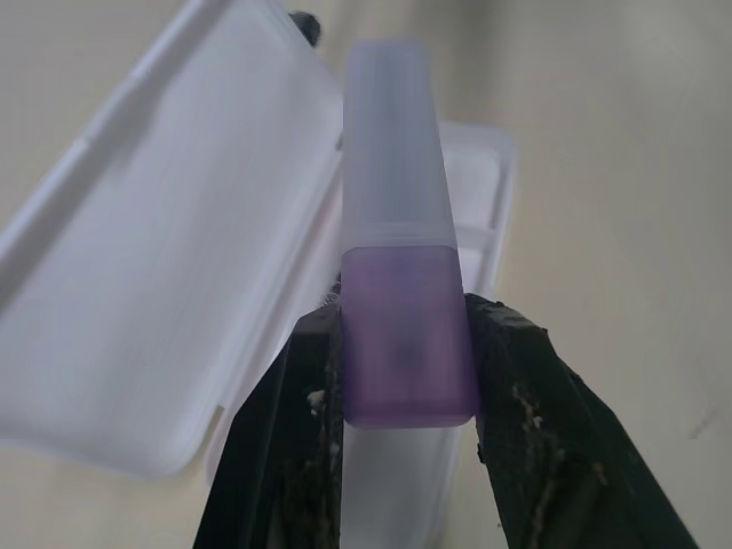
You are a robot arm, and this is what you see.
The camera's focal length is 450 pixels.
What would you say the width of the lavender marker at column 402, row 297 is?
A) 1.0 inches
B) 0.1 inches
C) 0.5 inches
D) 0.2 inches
A
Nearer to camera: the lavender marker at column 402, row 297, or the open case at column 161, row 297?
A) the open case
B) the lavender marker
B
